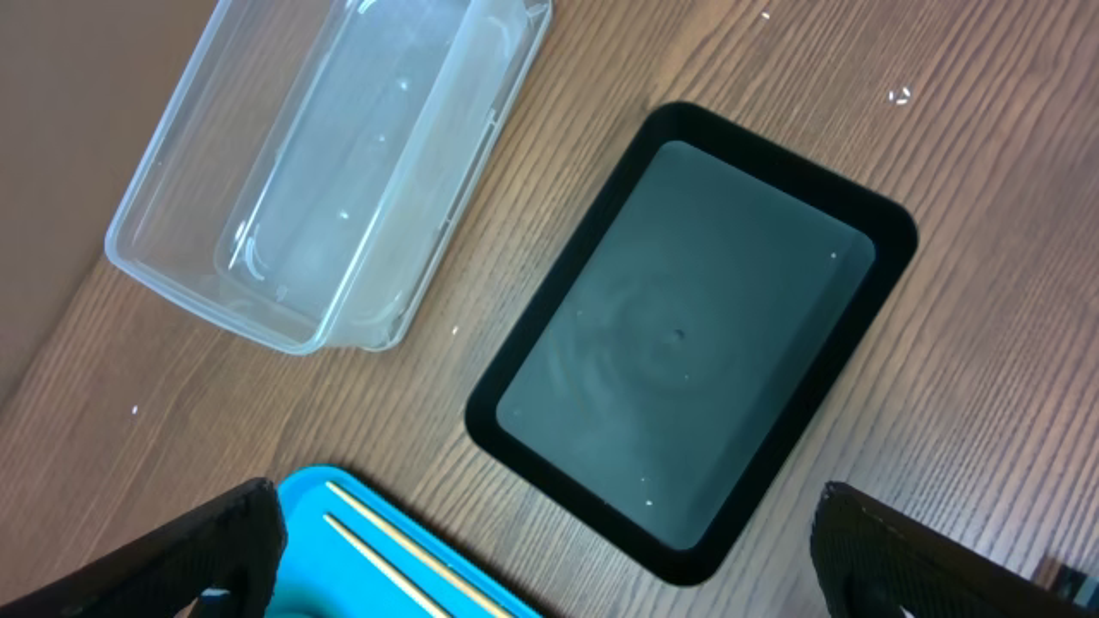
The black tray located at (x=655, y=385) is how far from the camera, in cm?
38.6 cm
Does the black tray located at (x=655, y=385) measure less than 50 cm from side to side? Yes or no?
Yes
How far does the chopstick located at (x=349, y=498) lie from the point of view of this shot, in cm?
41.6 cm
